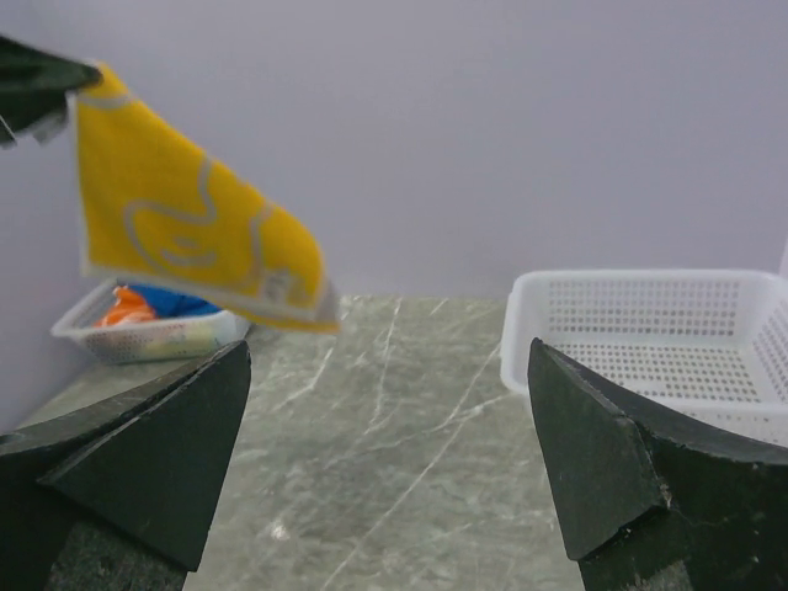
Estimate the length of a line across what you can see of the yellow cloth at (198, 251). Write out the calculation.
Real size ~ 25.6 cm
Endpoints: (78, 155), (295, 329)
Size in the image = sqrt((295 - 78)**2 + (329 - 155)**2) = 278 px
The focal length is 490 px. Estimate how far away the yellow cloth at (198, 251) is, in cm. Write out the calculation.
Distance from the camera = focal length * real size / size in the image = 490 * 25.6 / 278 = 45.1 cm
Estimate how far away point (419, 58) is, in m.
0.699
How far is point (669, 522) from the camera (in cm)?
6.9
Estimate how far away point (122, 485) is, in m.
0.083
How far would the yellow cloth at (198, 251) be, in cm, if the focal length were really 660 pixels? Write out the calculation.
Distance from the camera = focal length * real size / size in the image = 660 * 25.6 / 278 = 60.8 cm
